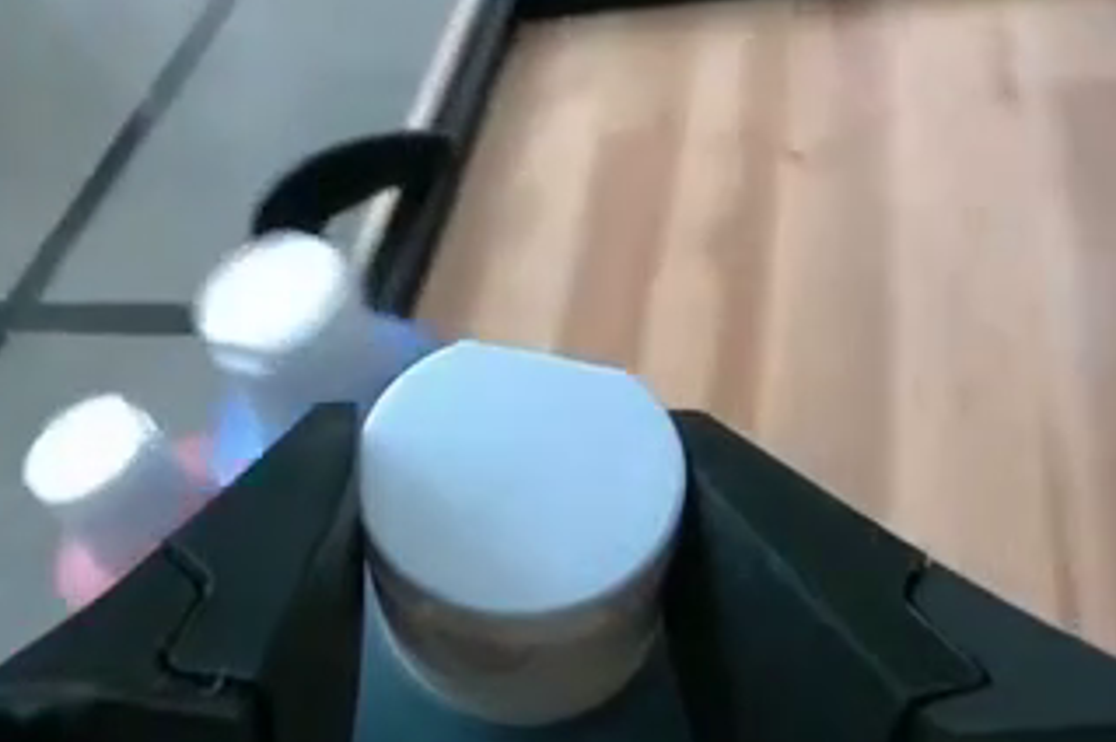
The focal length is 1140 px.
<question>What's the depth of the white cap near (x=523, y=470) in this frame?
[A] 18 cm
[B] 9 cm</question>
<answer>B</answer>
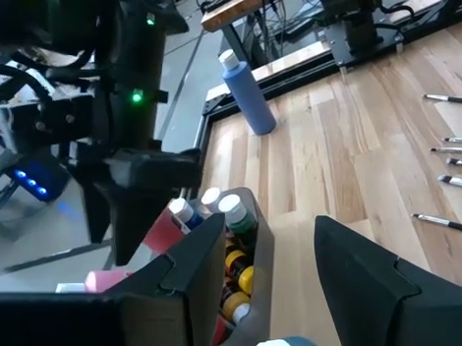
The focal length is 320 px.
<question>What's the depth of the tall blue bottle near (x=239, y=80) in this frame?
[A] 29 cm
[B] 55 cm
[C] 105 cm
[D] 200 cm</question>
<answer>B</answer>
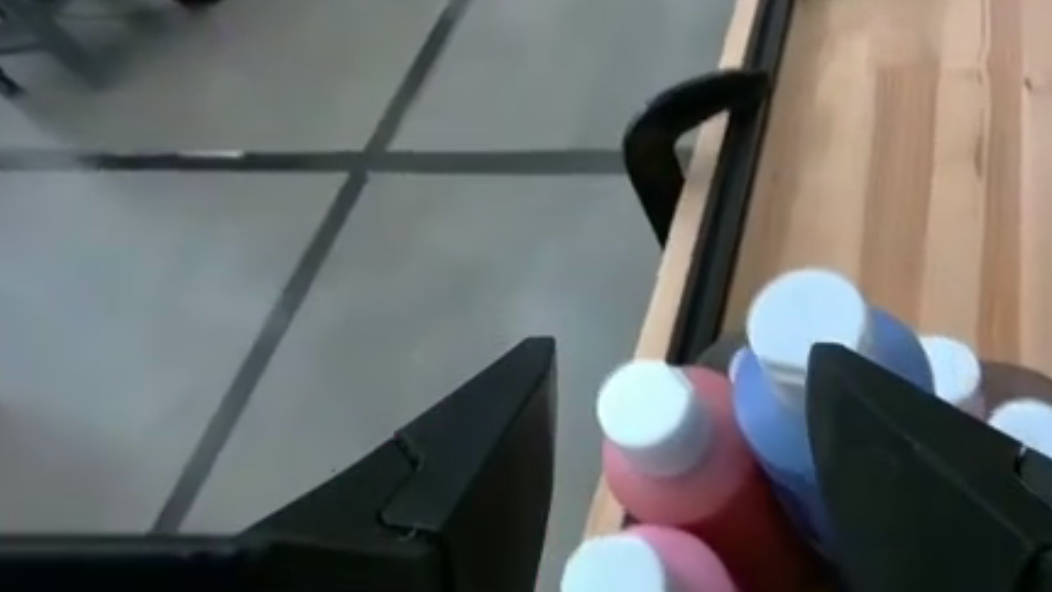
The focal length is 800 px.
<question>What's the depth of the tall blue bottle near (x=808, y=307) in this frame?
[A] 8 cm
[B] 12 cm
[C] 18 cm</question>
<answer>C</answer>
